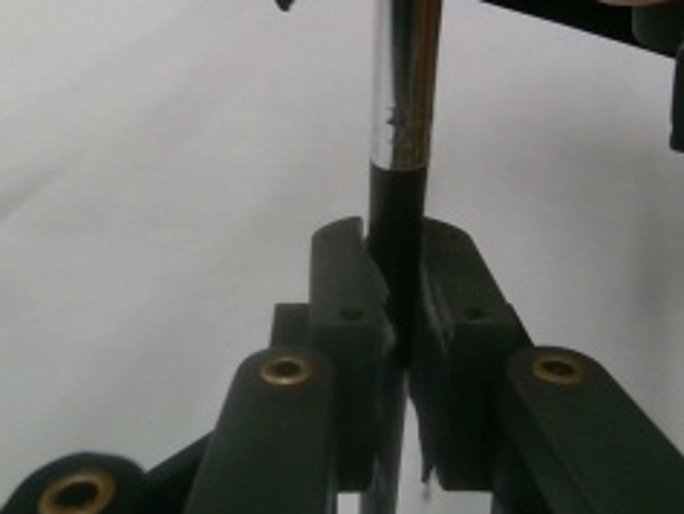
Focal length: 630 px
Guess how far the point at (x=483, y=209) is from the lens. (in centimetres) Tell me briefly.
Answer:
The point at (x=483, y=209) is at a depth of 29.6 centimetres.
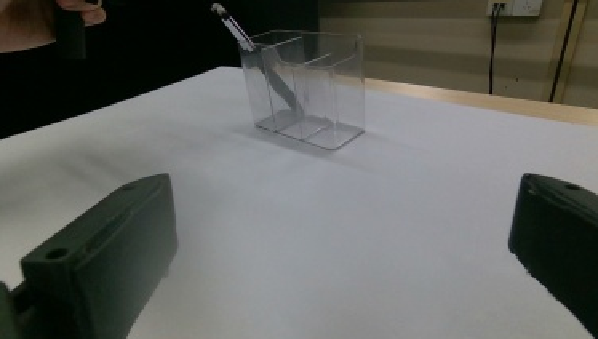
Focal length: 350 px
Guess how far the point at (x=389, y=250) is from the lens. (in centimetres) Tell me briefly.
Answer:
The point at (x=389, y=250) is at a depth of 22.3 centimetres.
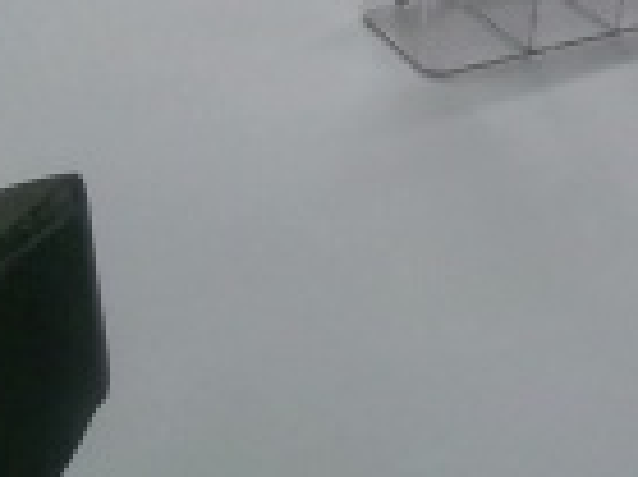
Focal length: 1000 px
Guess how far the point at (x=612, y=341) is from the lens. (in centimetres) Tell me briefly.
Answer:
The point at (x=612, y=341) is at a depth of 24.5 centimetres.
